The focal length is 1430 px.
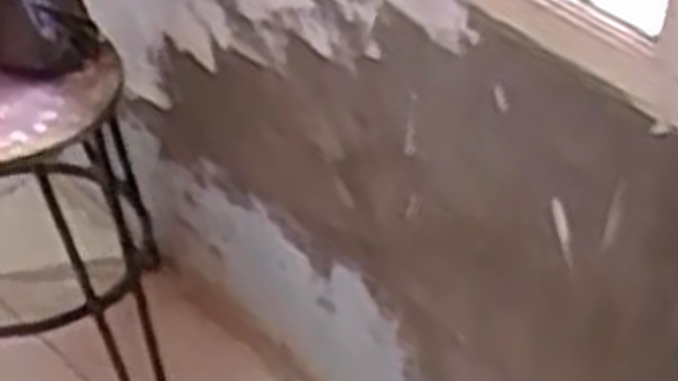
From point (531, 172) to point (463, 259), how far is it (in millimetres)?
187

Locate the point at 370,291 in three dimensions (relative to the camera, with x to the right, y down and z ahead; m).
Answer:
(0.038, 0.122, 1.730)

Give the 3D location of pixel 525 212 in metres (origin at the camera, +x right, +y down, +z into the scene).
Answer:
(0.188, 0.022, 1.430)

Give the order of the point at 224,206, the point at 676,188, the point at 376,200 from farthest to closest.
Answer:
the point at 224,206 → the point at 376,200 → the point at 676,188

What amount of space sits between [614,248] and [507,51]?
21.2 cm

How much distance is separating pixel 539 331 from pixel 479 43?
324 mm

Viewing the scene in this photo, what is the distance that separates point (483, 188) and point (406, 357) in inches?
13.55

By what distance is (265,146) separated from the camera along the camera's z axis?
1.77 meters

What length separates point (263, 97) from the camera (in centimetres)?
172.9

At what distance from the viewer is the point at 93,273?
1.92 m

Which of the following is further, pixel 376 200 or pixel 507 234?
pixel 376 200

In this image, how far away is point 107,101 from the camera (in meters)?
1.74

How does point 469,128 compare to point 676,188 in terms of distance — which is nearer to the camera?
point 676,188

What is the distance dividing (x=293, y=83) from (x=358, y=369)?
1.308 ft

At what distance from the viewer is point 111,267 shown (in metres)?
1.92

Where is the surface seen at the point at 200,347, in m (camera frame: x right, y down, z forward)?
(-0.183, 0.208, 1.891)

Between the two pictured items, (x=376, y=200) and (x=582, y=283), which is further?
(x=376, y=200)

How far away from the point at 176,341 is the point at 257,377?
12.3 centimetres

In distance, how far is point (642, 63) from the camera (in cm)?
123.0

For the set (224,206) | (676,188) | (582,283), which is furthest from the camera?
(224,206)

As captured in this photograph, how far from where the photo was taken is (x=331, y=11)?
1564 millimetres

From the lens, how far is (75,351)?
6.333 feet

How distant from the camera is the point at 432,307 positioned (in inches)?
64.73
